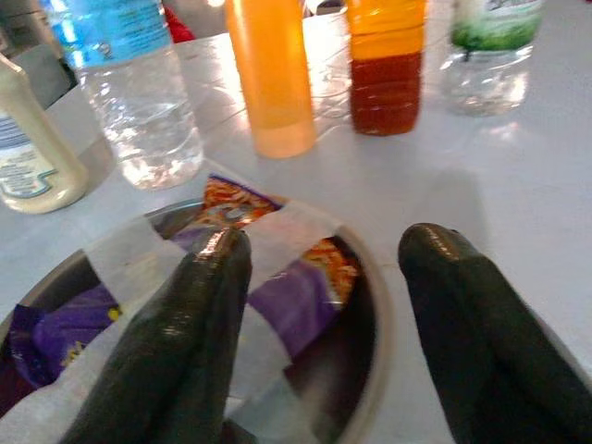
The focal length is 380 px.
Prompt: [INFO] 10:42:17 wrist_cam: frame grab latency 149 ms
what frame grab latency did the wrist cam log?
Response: The wrist cam logged a frame grab latency of 149 ms.

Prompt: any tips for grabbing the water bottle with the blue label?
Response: Grip it gently around the middle and keep it upright, since the thin plastic can crush easily.

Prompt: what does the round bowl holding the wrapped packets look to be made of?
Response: Shiny metal, likely steel

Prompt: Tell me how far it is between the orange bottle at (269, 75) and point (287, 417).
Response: 208mm

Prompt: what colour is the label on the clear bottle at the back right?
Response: It's mostly green and white.

